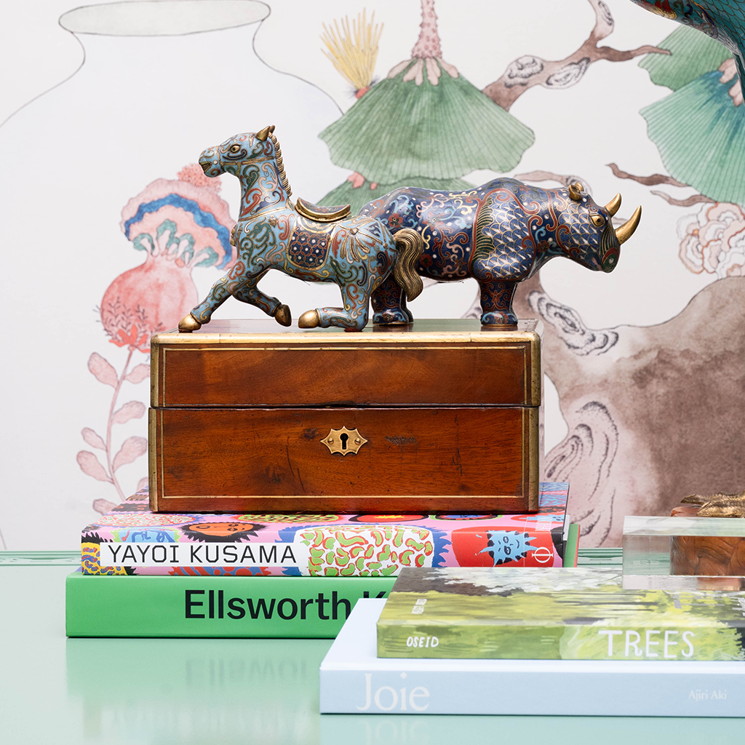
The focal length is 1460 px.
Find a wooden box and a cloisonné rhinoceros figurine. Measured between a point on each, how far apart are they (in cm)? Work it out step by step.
Wooden box: pixel (361, 394), depth ≈ 88.2 cm
Cloisonné rhinoceros figurine: pixel (496, 238), depth ≈ 92.6 cm
Offset across the image ≈ 13.0 cm
Depth offset = 92.6 - 88.2 = 4.4 cm
Distance = √(offset across the image² + depth offset²) = √(13.0² + 4.4²) = 13.7 cm
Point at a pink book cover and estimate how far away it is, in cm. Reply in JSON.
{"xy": [319, 541], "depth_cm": 84.2}
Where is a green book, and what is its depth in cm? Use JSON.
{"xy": [225, 603], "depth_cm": 83.6}
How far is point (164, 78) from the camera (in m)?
1.323
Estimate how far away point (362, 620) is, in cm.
76.6
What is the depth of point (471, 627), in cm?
71.5
